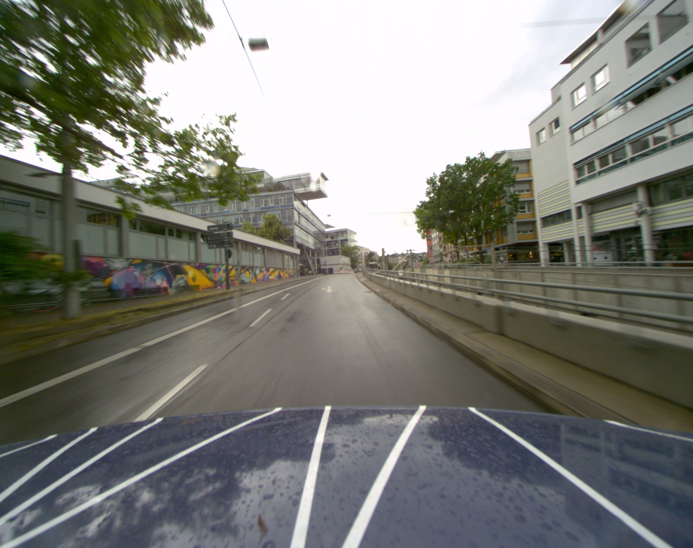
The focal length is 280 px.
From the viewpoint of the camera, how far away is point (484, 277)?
72.7 feet

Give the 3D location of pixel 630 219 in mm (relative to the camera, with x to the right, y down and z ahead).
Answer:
(21554, -4220, 22899)

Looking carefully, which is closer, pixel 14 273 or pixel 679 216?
pixel 14 273

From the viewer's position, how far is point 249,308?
37.9 ft

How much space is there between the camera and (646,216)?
2135 cm

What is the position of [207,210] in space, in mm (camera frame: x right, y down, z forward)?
(-32758, -14788, 62931)

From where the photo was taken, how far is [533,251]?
180ft

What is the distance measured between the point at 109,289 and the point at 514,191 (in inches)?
2075

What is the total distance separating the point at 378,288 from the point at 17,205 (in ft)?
61.4

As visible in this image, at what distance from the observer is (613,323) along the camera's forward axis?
39.9 feet

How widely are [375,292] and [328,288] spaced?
476 centimetres

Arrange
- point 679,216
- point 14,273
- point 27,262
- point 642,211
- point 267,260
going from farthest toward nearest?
1. point 267,260
2. point 642,211
3. point 679,216
4. point 27,262
5. point 14,273

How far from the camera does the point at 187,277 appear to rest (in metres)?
19.1

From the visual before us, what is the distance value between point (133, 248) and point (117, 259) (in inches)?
61.4

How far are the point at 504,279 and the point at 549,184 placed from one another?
19.5m

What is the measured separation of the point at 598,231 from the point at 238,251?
107ft

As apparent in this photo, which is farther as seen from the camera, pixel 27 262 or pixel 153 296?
pixel 153 296

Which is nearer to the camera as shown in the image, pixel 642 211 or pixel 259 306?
pixel 259 306

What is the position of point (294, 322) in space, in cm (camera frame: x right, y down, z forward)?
(-164, 145, 845)

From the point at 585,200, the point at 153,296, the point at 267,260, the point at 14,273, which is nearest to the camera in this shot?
the point at 14,273

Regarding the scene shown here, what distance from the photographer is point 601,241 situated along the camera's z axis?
95.6 ft

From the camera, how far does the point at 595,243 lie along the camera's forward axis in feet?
97.5

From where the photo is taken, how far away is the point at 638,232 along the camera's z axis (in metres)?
23.4
